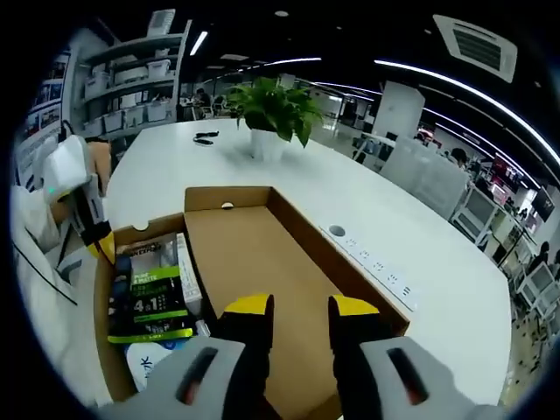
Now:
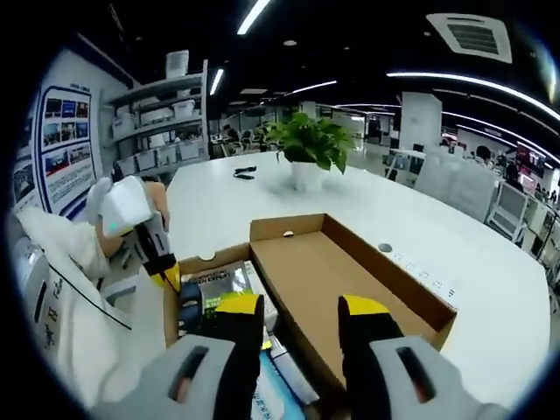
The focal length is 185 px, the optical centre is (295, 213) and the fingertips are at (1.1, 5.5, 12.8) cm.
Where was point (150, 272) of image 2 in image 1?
[86, 242]
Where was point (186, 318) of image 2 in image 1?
[116, 294]
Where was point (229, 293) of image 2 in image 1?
[157, 269]
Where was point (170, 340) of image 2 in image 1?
[99, 317]
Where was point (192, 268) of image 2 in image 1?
[127, 238]
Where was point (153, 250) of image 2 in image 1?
[89, 218]
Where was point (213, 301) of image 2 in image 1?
[141, 277]
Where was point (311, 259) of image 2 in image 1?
[247, 237]
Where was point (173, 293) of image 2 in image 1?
[108, 266]
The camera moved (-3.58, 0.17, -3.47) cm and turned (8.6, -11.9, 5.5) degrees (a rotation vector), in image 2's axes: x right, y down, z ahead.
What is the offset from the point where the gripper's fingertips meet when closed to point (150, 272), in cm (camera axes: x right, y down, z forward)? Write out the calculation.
Match in image 1: (86, 242)
Lens distortion: too large to triangulate
Estimated depth ≈ 20.5 cm
Right of the camera ≈ -22.1 cm
Down from the camera ≈ 9.0 cm
Offset = (right, down, depth) - fingertips = (-22.1, 9.0, 20.5) - (1.1, 5.5, 12.8) = (-23.2, 3.5, 7.7) cm
Between the fingers? no
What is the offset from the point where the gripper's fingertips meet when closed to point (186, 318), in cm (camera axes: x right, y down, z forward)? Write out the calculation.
Match in image 1: (116, 294)
Lens distortion: too large to triangulate
Estimated depth ≈ 18.6 cm
Right of the camera ≈ -14.5 cm
Down from the camera ≈ 14.0 cm
Offset = (right, down, depth) - fingertips = (-14.5, 14.0, 18.6) - (1.1, 5.5, 12.8) = (-15.6, 8.5, 5.8) cm
Between the fingers? no
